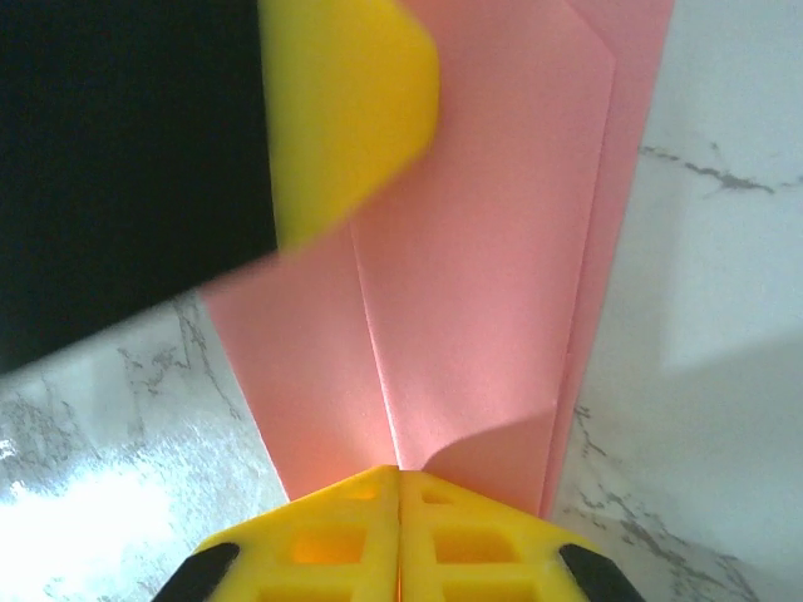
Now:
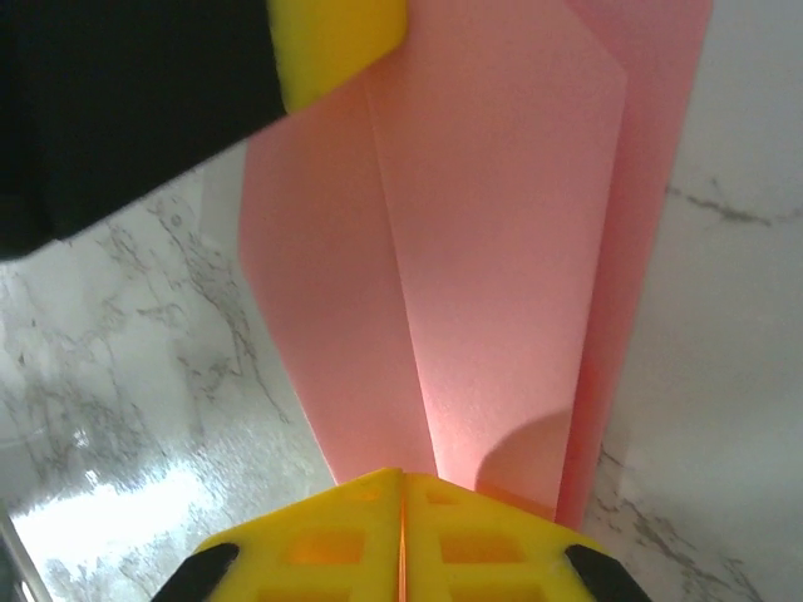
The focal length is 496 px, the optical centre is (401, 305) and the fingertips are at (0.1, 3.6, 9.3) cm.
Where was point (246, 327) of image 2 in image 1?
[195, 314]
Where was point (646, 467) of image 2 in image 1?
[634, 458]
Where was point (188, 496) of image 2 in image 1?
[126, 503]
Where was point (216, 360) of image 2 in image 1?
[160, 350]
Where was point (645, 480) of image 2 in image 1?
[633, 473]
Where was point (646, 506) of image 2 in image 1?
[635, 501]
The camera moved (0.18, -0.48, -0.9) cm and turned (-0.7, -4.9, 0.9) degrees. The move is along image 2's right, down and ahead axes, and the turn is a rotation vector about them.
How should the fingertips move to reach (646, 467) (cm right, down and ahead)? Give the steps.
Match in image 1: (634, 458)
Lens distortion: small
Corrected for the turn = (634, 458) rotated by (0.7, 4.9, -0.9) degrees = (690, 454)
Disparity in x = 690 - 646 = 44 px
Pixels from centre = 690 - 401 = 289 px
Depth = (focal length × move right - pixels from centre × move ahead) / disparity = (496 × 0.18 - 289 × (-0.9)) / 44 = (89.28 - (-260.1)) / 44 = 349.38 / 44 = 7.9 cm
Right of the camera = (x - centre x) × depth / focal length = (646 - 401) × 7.9 / 496 = 3.9 cm
Down from the camera = (y - centre y) × depth / focal length = (467 - 305) × 7.9 / 496 = 2.6 cm
Offset = (right, down, depth) - fingertips = (3.9, 2.6, 7.9) - (0.1, 3.6, 9.3) = (3.8, -1.0, -1.4) cm
Between the fingers? maybe
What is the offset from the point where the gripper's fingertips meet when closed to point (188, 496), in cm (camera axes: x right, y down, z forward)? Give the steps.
Match in image 1: (126, 503)
Lens distortion: small
Corrected for the turn = (126, 503) rotated by (0.7, 4.9, -0.9) degrees = (183, 492)
Disparity in x = 183 - 188 = -5 px, too small to triangulate
Estimated depth ≈ 16.4 cm
Right of the camera = (x - centre x) × depth / focal length = (188 - 401) × 16.4 / 496 = -7.0 cm
Down from the camera = (y - centre y) × depth / focal length = (496 - 305) × 16.4 / 496 = 6.3 cm
Offset = (right, down, depth) - fingertips = (-7.0, 6.3, 16.4) - (0.1, 3.6, 9.3) = (-7.1, 2.7, 7.1) cm
Between the fingers? no
